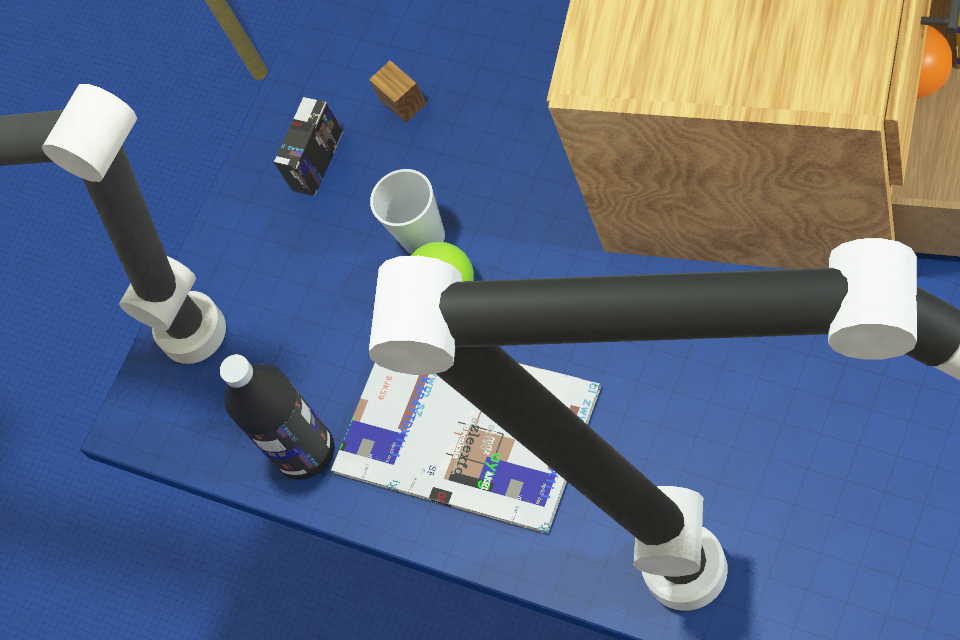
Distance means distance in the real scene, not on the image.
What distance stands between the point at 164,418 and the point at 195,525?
29.07 inches

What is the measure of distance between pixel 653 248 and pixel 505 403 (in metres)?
0.60

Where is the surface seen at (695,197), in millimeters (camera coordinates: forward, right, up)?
(1954, 218, 124)

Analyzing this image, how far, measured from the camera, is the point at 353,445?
2076 millimetres

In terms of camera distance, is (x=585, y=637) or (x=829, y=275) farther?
(x=585, y=637)

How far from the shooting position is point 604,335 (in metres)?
1.41

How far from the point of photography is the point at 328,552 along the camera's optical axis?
9.177ft

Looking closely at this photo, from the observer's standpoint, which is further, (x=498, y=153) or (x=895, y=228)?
(x=498, y=153)

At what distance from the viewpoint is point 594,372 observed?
205.8cm

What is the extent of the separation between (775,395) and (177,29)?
1.62 m

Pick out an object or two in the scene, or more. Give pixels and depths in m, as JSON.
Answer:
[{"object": "block", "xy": [397, 91], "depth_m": 2.217}, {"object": "box", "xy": [308, 146], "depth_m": 2.193}]

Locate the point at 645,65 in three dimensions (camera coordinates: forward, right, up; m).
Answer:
(1.846, 0.158, 0.243)

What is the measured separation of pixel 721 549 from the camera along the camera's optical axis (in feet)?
6.26

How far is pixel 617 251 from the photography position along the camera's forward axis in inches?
83.03

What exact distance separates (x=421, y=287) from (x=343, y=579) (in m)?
1.43

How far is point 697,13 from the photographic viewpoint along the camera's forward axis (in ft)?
6.09

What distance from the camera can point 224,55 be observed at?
323.1 cm

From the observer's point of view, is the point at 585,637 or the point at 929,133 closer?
the point at 929,133
